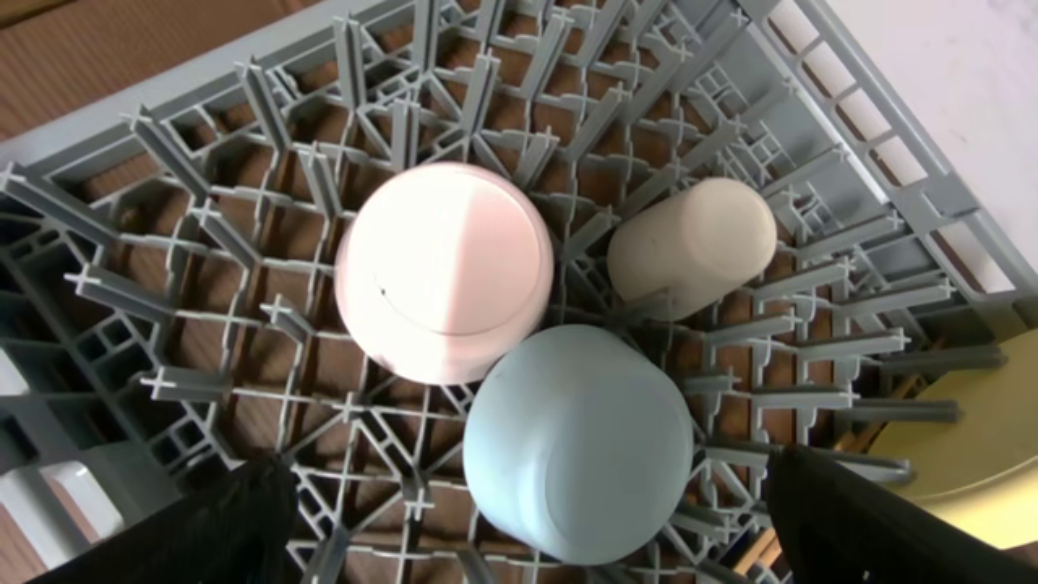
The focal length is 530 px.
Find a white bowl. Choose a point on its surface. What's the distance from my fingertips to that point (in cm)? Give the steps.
Where the fingertips would meet: pixel (517, 479), depth ≈ 9.5 cm
White bowl: pixel (441, 271), depth ≈ 24.8 cm
Forward = object depth − fingertip depth = 24.8 − 9.5 = 15.3 cm
Right of the fingertips ≈ -3.7 cm
Down from the fingertips ≈ -4.4 cm
Straight-line distance = √(forward² + right² + down²) = √(15.3² + (-3.7)² + (-4.4)²) = 16.3 cm
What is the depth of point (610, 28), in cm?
35.3
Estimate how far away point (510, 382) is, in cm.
24.6
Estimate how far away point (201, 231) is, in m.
0.310
